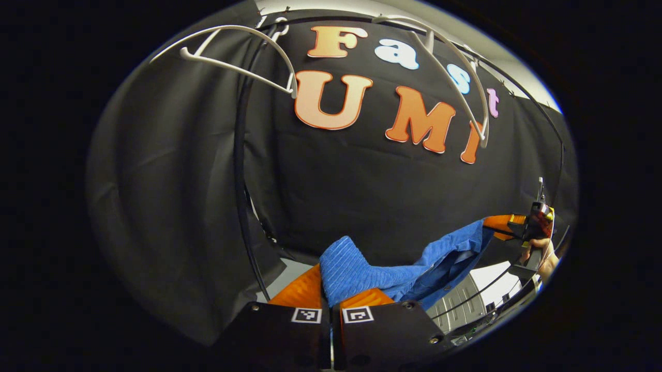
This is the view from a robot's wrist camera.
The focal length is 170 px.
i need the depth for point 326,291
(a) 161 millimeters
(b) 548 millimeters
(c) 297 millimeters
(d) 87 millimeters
d
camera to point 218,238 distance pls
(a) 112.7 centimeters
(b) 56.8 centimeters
b
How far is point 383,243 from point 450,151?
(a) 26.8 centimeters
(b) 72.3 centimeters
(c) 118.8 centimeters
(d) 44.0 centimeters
b
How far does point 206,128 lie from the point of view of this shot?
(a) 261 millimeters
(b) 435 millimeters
b
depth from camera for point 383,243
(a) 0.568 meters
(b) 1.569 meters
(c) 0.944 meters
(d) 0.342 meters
c
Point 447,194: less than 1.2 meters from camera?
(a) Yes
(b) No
a
